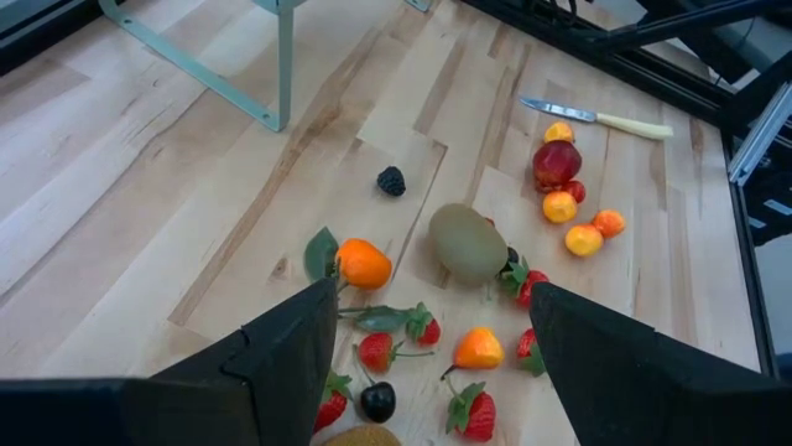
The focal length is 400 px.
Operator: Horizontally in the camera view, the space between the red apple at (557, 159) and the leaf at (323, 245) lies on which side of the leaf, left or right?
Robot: right
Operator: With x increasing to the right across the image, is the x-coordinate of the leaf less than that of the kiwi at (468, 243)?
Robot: yes
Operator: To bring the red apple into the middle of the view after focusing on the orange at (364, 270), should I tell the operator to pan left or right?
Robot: right
